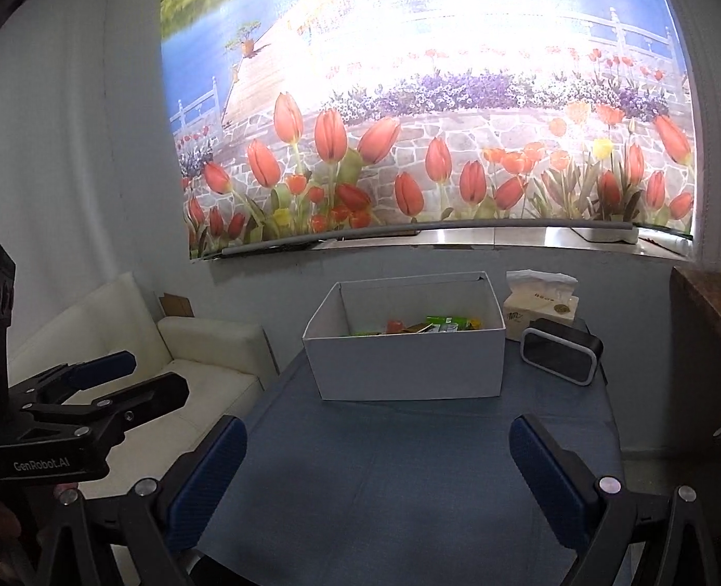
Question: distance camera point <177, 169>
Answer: From the look of it, point <177, 169> is 94.0 centimeters from the camera.

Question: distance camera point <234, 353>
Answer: From the look of it, point <234, 353> is 105.7 centimeters from the camera.

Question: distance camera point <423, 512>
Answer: From the look of it, point <423, 512> is 28.9 centimeters from the camera.

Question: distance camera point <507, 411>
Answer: From the look of it, point <507, 411> is 39.8 centimeters from the camera.

